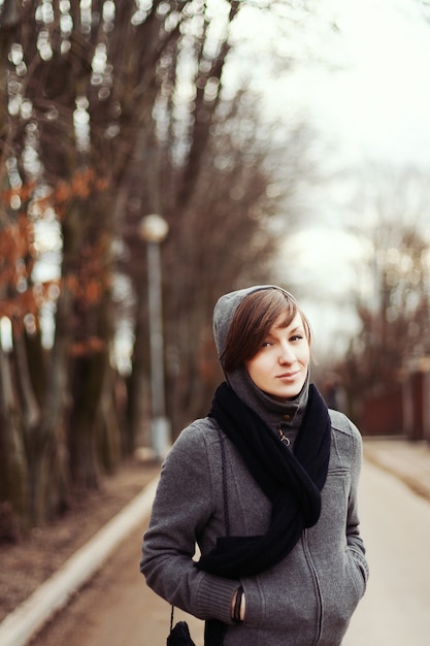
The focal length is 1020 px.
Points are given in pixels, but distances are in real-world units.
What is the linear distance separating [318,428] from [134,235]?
1071 inches

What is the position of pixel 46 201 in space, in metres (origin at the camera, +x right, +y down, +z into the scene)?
(-1.56, -1.12, 9.45)

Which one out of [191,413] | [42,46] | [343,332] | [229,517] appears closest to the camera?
[229,517]

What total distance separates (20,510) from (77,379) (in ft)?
22.7

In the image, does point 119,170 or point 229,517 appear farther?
point 119,170

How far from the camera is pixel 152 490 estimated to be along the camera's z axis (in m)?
17.7

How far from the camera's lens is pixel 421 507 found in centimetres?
1366

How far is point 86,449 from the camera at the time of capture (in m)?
17.6

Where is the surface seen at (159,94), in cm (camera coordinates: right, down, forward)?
(-91, -372, 1661)

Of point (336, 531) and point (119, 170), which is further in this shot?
point (119, 170)

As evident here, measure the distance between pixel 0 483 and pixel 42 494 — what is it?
1.45m

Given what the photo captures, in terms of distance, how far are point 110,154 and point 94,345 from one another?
9.00 ft

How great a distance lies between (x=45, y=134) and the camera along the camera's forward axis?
478 inches

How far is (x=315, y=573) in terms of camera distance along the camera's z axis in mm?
2654

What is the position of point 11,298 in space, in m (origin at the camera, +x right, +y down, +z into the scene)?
(-2.25, -0.27, 11.30)

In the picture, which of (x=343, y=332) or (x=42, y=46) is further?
(x=343, y=332)

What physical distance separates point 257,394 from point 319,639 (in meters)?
0.66

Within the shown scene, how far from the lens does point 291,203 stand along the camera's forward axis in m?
35.6

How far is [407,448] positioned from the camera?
2706 centimetres

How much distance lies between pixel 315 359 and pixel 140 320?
26636 mm

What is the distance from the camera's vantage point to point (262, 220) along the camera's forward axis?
3450 centimetres

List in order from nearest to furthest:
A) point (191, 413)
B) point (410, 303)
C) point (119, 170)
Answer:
point (119, 170)
point (191, 413)
point (410, 303)

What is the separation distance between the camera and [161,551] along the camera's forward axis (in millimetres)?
2744
